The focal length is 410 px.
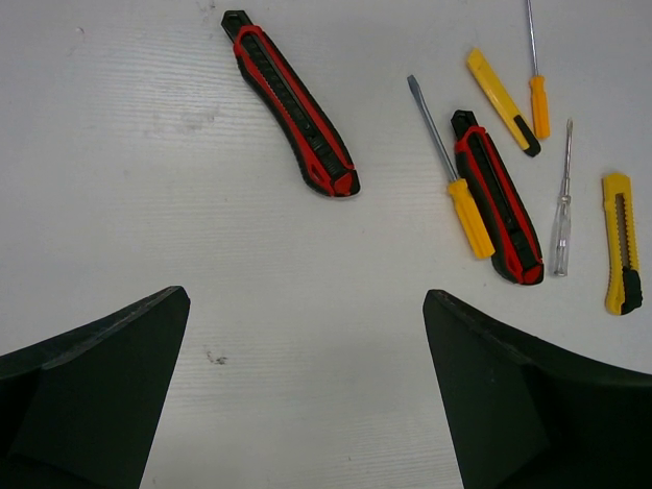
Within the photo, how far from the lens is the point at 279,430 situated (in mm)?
340

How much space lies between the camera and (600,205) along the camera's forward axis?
1.187 ft

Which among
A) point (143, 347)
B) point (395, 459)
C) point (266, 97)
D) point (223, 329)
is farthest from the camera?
point (395, 459)

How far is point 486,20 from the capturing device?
331mm

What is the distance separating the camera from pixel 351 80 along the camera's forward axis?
1.052ft

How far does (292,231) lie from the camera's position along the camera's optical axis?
0.326 metres

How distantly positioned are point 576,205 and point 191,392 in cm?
36.5

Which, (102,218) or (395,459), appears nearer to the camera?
(102,218)

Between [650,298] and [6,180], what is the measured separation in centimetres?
55.1

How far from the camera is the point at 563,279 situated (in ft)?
1.193

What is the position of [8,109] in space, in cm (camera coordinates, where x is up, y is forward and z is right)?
(9.7, 28.8, -22.8)

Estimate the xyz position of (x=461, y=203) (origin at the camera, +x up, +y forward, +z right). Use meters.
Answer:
(0.033, 0.331, 0.110)

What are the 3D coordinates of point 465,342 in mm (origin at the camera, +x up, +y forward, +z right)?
(-26, 109, 37)

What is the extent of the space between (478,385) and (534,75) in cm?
32.8

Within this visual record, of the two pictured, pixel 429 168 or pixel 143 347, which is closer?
pixel 143 347

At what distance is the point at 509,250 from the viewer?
336mm

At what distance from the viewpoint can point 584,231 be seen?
0.362 m

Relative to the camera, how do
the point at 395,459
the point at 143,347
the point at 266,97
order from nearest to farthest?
the point at 143,347 → the point at 266,97 → the point at 395,459

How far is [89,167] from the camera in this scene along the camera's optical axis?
0.300 metres

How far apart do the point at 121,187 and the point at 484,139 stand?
0.283 meters

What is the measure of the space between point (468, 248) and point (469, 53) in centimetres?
15.9

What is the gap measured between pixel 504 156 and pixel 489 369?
0.294 m

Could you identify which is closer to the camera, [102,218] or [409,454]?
[102,218]
